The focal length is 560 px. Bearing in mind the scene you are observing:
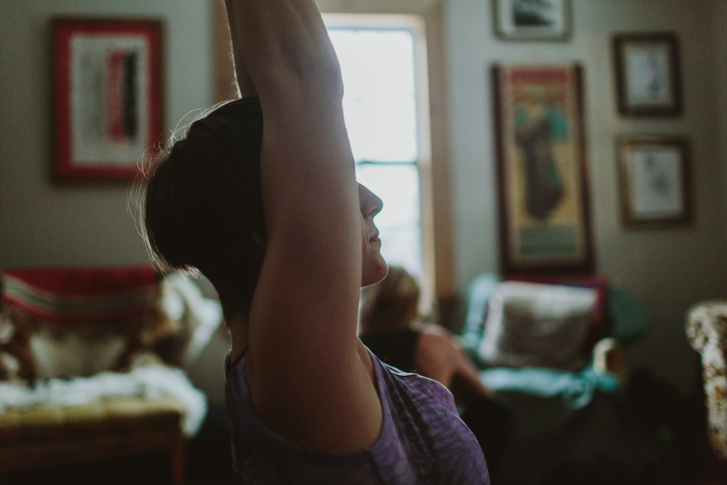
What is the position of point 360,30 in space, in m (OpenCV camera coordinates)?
(-0.02, -1.29, 3.41)

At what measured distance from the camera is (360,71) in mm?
3340

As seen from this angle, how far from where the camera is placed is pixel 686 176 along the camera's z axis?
361cm

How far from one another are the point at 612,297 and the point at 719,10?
2.13 metres

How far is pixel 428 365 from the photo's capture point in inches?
51.1

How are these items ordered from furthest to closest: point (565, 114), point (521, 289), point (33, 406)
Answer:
point (565, 114), point (521, 289), point (33, 406)

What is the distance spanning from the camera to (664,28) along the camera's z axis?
3617 mm

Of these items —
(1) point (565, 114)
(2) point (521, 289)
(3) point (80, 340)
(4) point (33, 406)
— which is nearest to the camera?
(4) point (33, 406)

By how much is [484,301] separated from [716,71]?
221 cm

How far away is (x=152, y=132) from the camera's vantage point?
318 cm

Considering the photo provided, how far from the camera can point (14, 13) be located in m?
3.05

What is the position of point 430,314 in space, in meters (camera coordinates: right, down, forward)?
(0.38, 0.41, 3.18)

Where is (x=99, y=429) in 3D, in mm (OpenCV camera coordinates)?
(-935, 663, 1983)

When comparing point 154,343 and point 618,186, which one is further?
point 618,186

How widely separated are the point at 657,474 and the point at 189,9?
3.29m

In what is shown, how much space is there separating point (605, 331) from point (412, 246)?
4.04 feet

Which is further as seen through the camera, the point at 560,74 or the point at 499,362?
the point at 560,74

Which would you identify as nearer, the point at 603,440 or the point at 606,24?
the point at 603,440

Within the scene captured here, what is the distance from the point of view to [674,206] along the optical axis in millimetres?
3604

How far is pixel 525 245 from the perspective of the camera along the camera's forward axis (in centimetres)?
349

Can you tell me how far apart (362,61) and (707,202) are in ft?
7.84

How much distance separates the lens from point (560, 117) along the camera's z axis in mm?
3512

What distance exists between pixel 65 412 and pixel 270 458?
197 cm
